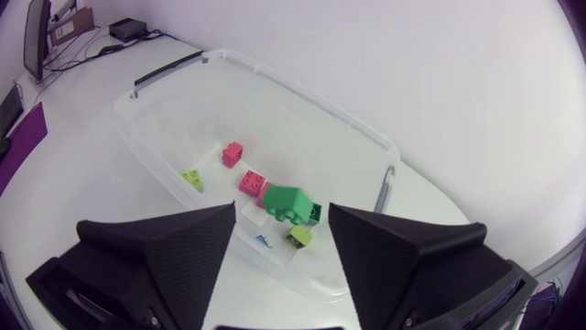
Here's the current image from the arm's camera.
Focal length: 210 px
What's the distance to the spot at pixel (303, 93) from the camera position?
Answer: 24.7 cm
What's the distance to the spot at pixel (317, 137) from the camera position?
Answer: 26.6 cm
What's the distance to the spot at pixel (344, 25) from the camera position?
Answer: 37.2 cm
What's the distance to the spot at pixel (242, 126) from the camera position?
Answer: 32.8 cm
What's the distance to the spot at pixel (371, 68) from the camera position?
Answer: 40.5 cm
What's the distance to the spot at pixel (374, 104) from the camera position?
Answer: 45.3 cm
